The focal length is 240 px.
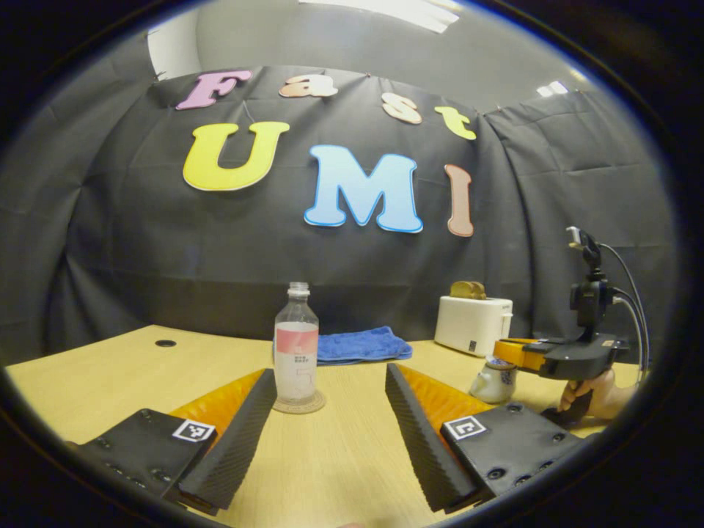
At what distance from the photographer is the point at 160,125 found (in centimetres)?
55.8

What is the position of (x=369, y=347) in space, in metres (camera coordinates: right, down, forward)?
(0.051, 0.244, 0.571)

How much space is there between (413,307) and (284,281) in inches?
16.35

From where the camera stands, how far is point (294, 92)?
747 millimetres

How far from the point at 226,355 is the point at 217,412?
493 mm

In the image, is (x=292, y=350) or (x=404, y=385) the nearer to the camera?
(x=404, y=385)

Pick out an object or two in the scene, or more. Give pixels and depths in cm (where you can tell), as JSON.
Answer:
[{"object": "round coaster", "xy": [306, 408], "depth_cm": 29.0}, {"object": "water bottle", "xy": [296, 353]}, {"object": "small white teapot", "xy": [491, 381], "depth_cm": 28.1}, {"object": "wooden table", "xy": [97, 367]}]

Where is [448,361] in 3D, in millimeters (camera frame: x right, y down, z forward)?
(259, 285, 525)

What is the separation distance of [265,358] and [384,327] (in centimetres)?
37.6

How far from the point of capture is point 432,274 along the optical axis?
0.746m

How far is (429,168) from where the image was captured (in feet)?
2.606

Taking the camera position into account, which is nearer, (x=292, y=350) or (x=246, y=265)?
(x=292, y=350)

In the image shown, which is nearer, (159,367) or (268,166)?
(159,367)

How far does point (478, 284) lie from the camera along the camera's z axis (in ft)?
2.045

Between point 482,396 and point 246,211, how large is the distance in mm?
760

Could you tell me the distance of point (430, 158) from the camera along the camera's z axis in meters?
0.803

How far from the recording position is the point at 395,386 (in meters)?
0.116

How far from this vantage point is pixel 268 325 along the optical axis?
626mm
